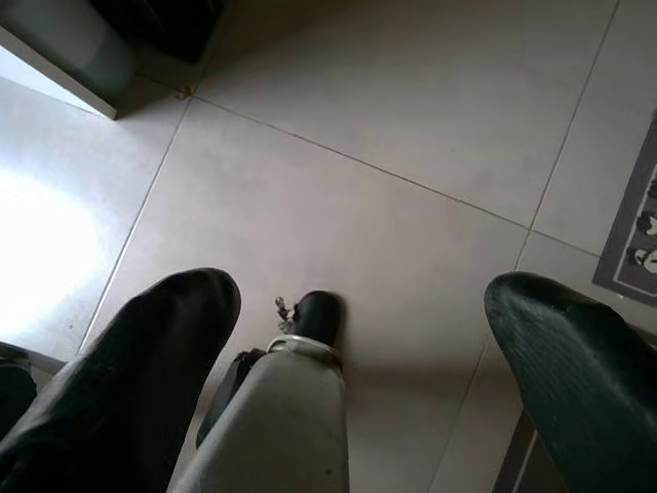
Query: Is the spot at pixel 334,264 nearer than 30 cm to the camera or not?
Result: no
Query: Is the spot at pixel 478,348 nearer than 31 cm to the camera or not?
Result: no
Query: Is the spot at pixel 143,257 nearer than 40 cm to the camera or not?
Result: no
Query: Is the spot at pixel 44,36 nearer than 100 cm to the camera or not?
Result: yes
